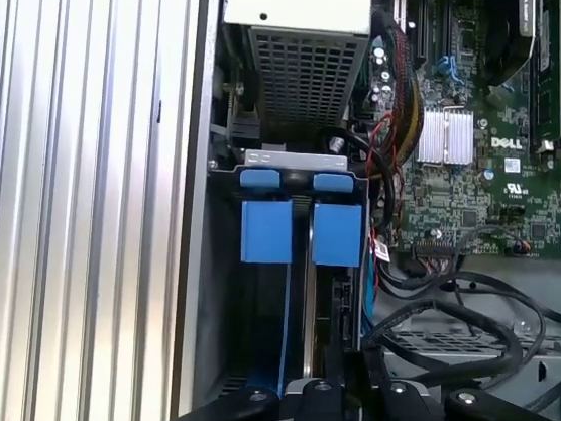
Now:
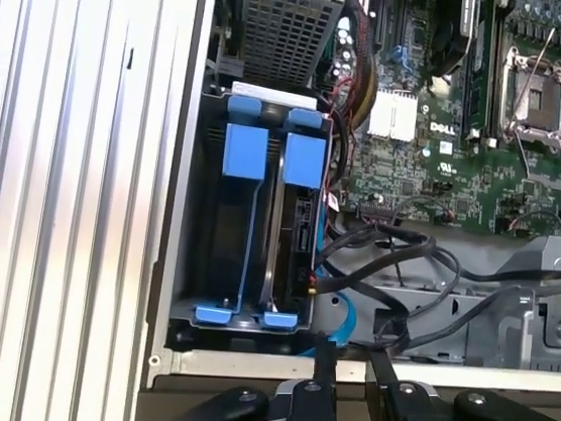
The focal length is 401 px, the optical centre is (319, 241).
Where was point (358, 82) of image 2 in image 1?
[400, 112]
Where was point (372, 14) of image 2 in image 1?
[411, 25]
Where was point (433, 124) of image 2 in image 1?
[494, 140]
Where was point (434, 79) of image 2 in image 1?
[491, 88]
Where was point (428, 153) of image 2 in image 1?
[491, 175]
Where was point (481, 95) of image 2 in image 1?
[552, 99]
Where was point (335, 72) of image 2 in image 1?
[374, 97]
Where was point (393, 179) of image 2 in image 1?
[451, 209]
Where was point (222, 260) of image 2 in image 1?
[267, 319]
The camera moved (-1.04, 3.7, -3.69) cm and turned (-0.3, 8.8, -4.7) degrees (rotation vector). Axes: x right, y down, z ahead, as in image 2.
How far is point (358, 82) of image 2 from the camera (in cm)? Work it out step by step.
Match in image 1: (400, 112)
Lens distortion: small
With the camera's turn undone = (400, 112) rotated by (0.3, -8.8, 4.7) degrees = (348, 117)
Disparity in y = 117 - 82 = 35 px
Pixels from centre = 117 - 241 = -124 px
Depth = (focal length · move down - pixels from centre · move ahead) / disparity = (401 · 3.7 - (-124) · (-3.69)) / 35 = (1483.7 - 457.56) / 35 = 1026.14 / 35 = 29.3 cm
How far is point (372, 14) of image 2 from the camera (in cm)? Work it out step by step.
Match in image 1: (411, 25)
Lens distortion: small
With the camera's turn undone = (411, 25) rotated by (0.3, -8.8, 4.7) degrees = (365, 34)
Disparity in y = 34 - 14 = 20 px
Pixels from centre = 34 - 241 = -207 px
Depth = (focal length · move down - pixels from centre · move ahead) / disparity = (401 · 3.7 - (-207) · (-3.69)) / 20 = (1483.7 - 763.83) / 20 = 719.87 / 20 = 36.0 cm
